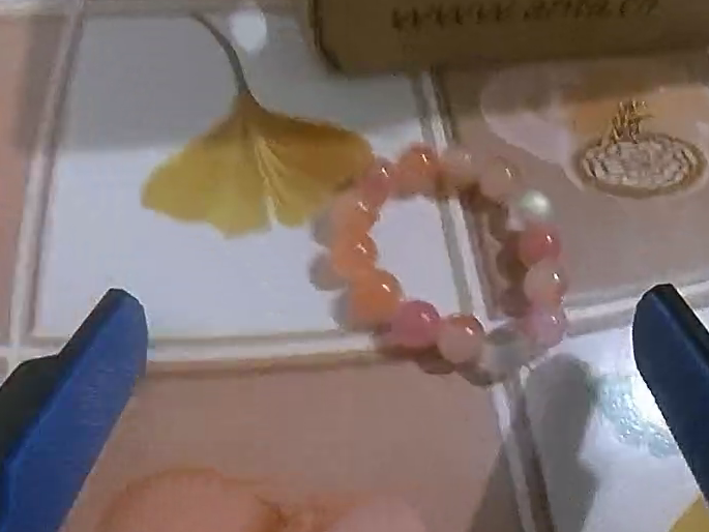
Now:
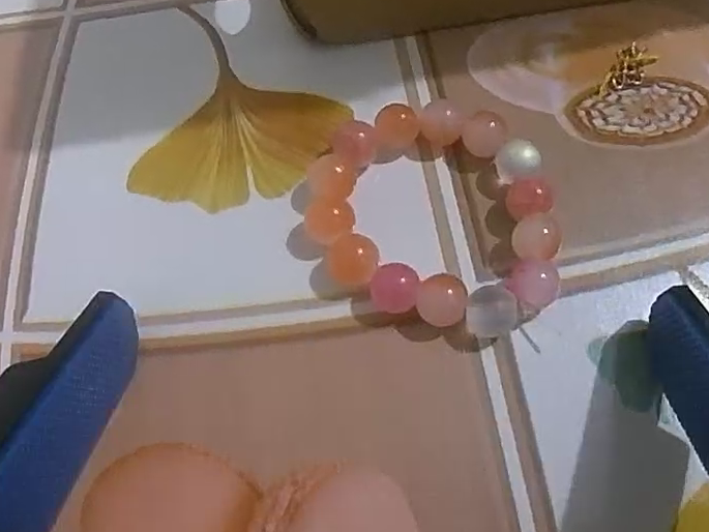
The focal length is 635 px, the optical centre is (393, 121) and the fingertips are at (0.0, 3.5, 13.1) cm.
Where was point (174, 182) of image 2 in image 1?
[190, 202]
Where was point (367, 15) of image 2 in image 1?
[390, 50]
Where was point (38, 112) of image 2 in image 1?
[43, 112]
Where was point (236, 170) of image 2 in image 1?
[255, 195]
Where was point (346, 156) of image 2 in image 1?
[368, 192]
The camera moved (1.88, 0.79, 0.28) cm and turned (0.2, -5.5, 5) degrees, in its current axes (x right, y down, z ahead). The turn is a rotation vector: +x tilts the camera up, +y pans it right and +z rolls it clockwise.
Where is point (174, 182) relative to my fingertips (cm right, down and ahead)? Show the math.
In image 1: (190, 202)
Lens distortion: small
Without the rotation = (190, 202) rotated by (-0.2, 5.5, -5) degrees = (263, 217)
Parallax in x = 263 − 174 = 89 px
Pixels from centre = 263 − 393 = -130 px
Depth = (focal length × move right − pixels from centre × move ahead) / parallax = (635 × 1.88 − (-130) × 0.28) / 89 = (1193.8 − (-36.4)) / 89 = 1230.2 / 89 = 13.8 cm
Right of the camera ≈ -5.0 cm
Down from the camera ≈ 1.4 cm
From the fingertips = (right, down, depth) − fingertips = (-5.0, 1.4, 13.8) − (0.0, 3.5, 13.1) = (-5.0, -2.1, 0.7) cm
Between the fingers? maybe
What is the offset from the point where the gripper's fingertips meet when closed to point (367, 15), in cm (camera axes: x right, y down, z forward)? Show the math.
In image 1: (390, 50)
Lens distortion: small
Without the rotation = (390, 50) rotated by (-0.2, 5.5, -5) degrees = (445, 50)
Parallax in x = 445 − 367 = 78 px
Pixels from centre = 445 − 393 = 52 px
Depth = (focal length × move right − pixels from centre × move ahead) / parallax = (635 × 1.88 − 52 × 0.28) / 78 = (1193.8 − 14.56) / 78 = 1179.24 / 78 = 15.1 cm
Right of the camera = (x − centre x) × depth / focal length = (367 − 393) × 15.1 / 635 = -0.6 cm
Down from the camera = (y − centre y) × depth / focal length = (15 − 121) × 15.1 / 635 = -2.5 cm
From the fingertips = (right, down, depth) − fingertips = (-0.6, -2.5, 15.1) − (0.0, 3.5, 13.1) = (-0.6, -6.0, 2.0) cm
Between the fingers? no
